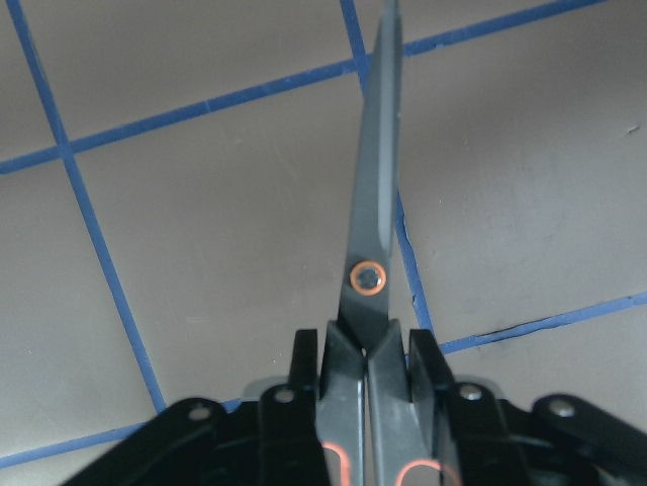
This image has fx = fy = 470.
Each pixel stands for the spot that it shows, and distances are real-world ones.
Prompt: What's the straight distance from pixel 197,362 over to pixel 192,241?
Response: ~10 cm

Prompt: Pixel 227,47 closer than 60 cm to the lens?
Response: Yes

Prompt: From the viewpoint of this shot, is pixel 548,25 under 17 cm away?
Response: No

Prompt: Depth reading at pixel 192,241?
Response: ~38 cm

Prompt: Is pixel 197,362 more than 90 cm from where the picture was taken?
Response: No

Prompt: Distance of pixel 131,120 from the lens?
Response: ~36 cm

